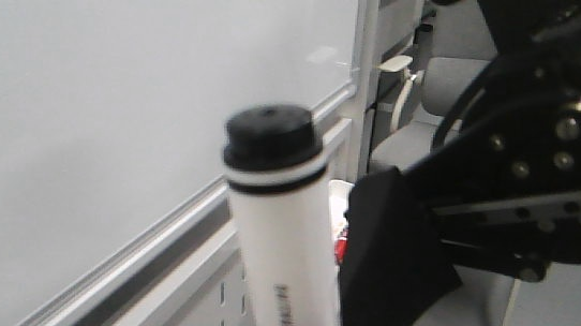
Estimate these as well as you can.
How far away from the viewer does the black cap seen at <270, 136> sit? Round it.
It's roughly 7 cm from the lens.
How far away from the viewer does the marker seen at <278, 179> sit? Round it.
It's roughly 8 cm from the lens.
